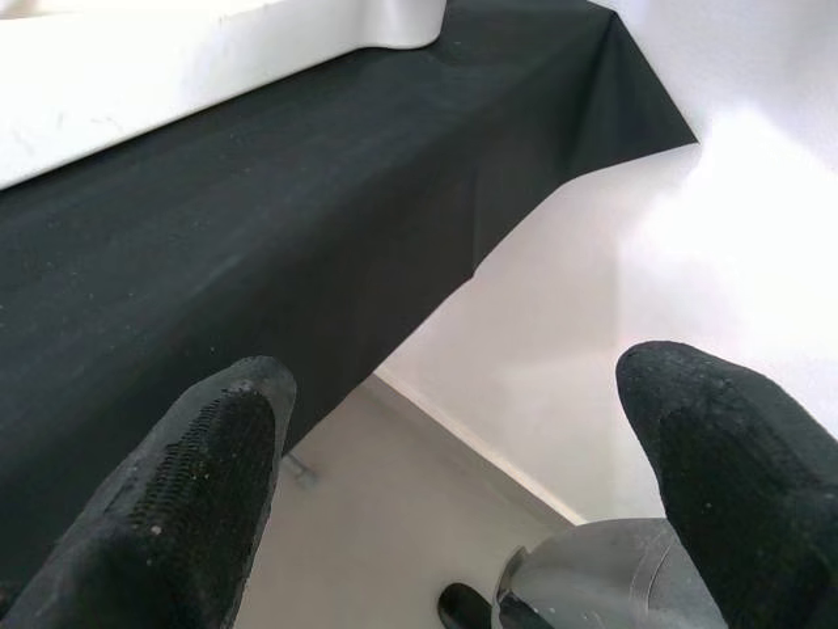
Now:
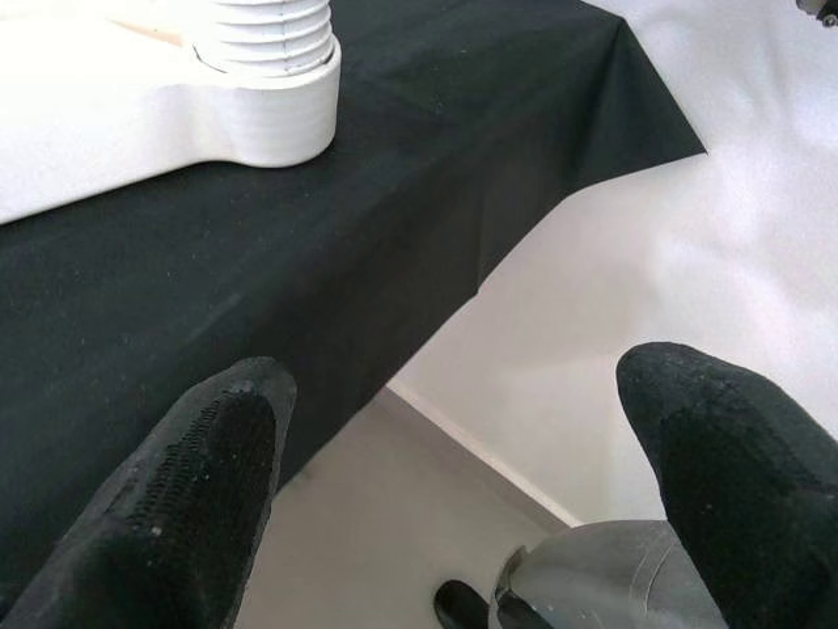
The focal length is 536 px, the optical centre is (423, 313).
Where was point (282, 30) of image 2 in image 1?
out of view
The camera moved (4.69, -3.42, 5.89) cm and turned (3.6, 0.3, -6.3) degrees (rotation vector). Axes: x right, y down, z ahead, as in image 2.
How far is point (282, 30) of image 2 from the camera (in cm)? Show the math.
In image 1: out of view, so can't triangulate
Depth ≈ 18.7 cm
